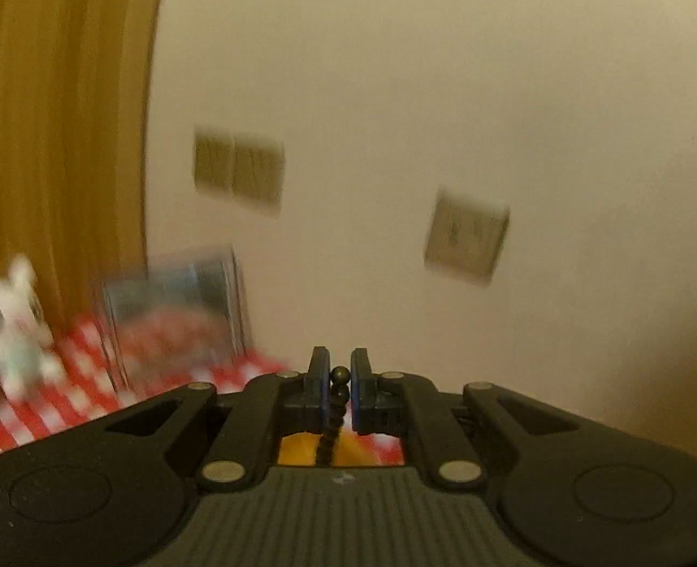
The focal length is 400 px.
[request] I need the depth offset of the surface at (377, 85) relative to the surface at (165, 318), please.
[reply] -10.3 centimeters.
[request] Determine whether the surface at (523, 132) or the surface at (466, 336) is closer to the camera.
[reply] The surface at (523, 132).
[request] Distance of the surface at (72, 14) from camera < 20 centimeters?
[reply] No.
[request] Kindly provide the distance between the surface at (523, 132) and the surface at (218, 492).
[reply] 42.2 centimeters.
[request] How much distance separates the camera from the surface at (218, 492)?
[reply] 5.7 centimeters.
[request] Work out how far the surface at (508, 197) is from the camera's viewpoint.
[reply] 40.5 centimeters.
